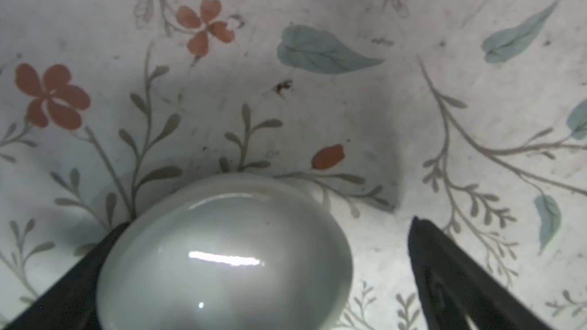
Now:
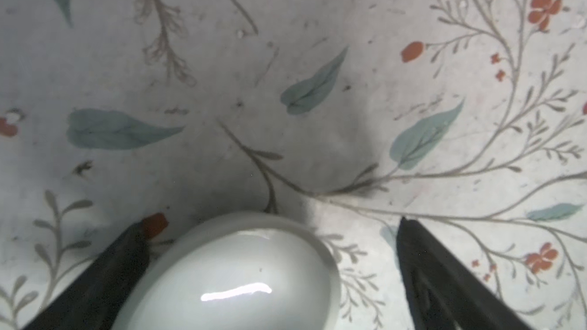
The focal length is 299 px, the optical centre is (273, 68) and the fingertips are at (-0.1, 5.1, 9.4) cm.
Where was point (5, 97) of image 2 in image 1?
[231, 1]
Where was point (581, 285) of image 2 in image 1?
out of view
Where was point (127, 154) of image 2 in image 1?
[326, 79]
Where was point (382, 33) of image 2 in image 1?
out of view
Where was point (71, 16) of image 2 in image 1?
out of view
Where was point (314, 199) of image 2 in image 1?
[483, 155]
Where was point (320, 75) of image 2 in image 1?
[525, 26]
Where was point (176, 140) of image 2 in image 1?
[374, 72]
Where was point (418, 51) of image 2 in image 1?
out of view
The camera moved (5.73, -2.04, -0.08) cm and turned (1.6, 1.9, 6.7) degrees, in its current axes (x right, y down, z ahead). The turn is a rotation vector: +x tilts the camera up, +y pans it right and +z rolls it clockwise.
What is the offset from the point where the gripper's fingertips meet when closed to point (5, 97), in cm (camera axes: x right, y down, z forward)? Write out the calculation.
Match in image 1: (231, 1)
Lens distortion: small
With the camera's turn undone = (231, 1) rotated by (-1.6, -1.9, -6.7) degrees = (214, 15)
Disparity in x = 214 - 5 = 209 px
Pixels from centre = 214 - 273 = -59 px
Depth = (focal length × move right - pixels from centre × move ahead) / disparity = (299 × 5.73 - (-59) × (-0.08)) / 209 = (1713.27 - 4.72) / 209 = 1708.55 / 209 = 8.2 cm
Right of the camera = (x - centre x) × depth / focal length = (5 - 273) × 8.2 / 299 = -7.3 cm
Down from the camera = (y - centre y) × depth / focal length = (97 - 68) × 8.2 / 299 = 0.8 cm
From the fingertips = (right, down, depth) - fingertips = (-7.3, 0.8, 8.2) - (-0.1, 5.1, 9.4) = (-7.2, -4.3, -1.2) cm
Between the fingers? no
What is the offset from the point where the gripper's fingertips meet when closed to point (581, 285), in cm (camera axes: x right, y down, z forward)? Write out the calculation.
Match in image 1: out of view, so can't triangulate
Estimated depth ≈ 13.9 cm
Right of the camera ≈ 14.4 cm
Down from the camera ≈ 9.5 cm
From the fingertips = (right, down, depth) - fingertips = (14.4, 9.5, 13.9) - (-0.1, 5.1, 9.4) = (14.5, 4.4, 4.5) cm
Between the fingers? no
